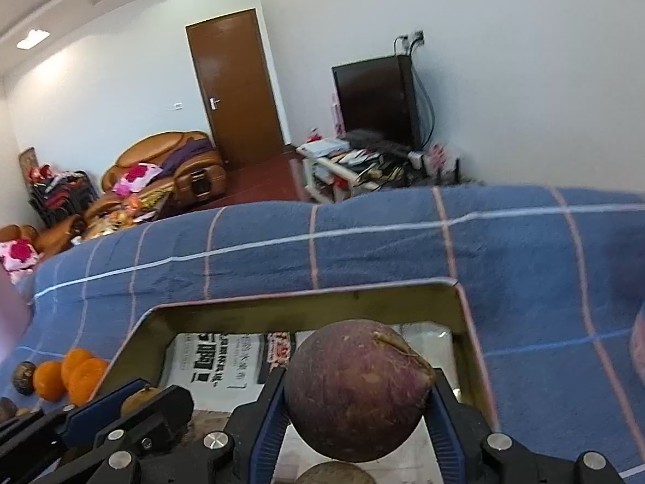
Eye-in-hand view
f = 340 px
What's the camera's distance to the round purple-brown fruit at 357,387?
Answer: approx. 90mm
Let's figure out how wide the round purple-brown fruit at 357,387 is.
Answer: approx. 44mm
